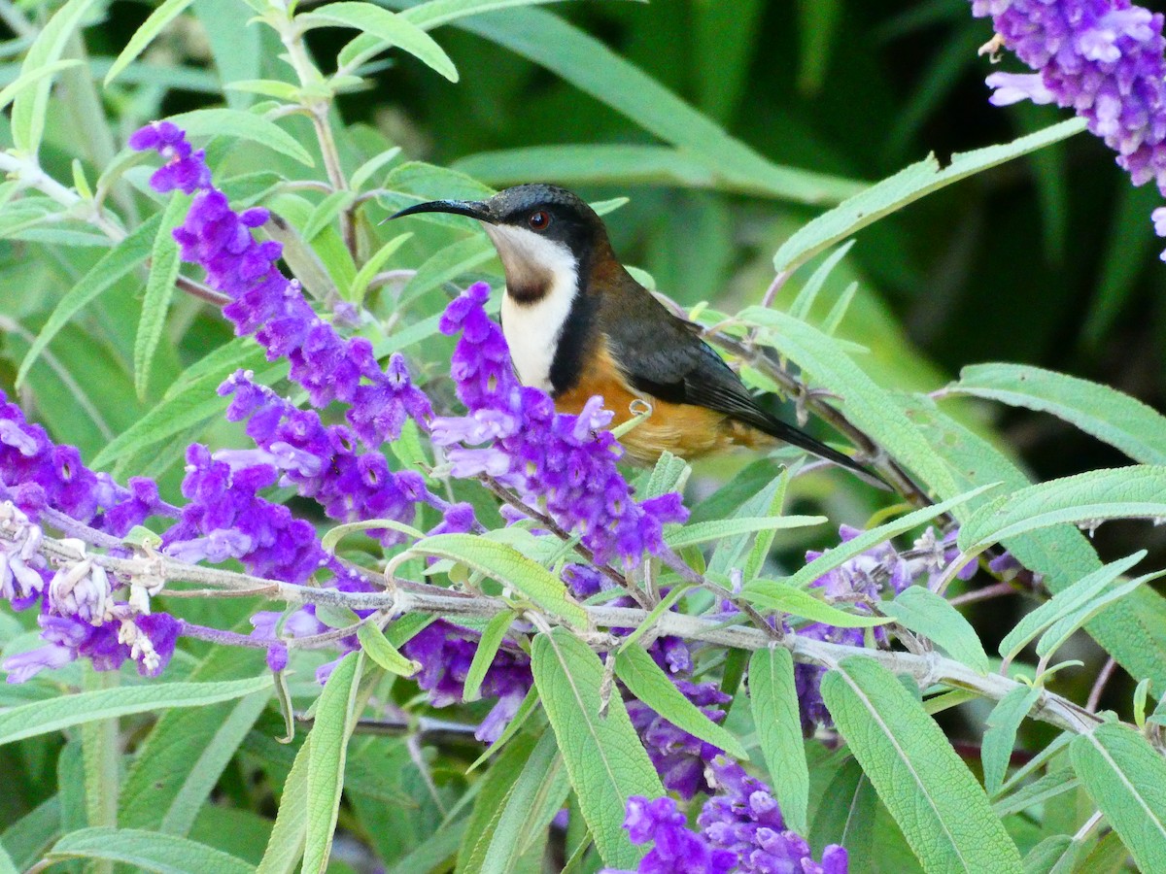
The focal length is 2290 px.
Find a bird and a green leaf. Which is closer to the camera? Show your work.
Bird: pixel (613, 333), depth ~ 68.7 cm
Green leaf: pixel (906, 193), depth ~ 52.8 cm
Comparison: 52.8 < 68.7
Closer: green leaf
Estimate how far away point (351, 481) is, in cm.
44.7
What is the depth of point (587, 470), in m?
0.421
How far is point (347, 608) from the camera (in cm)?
43.9
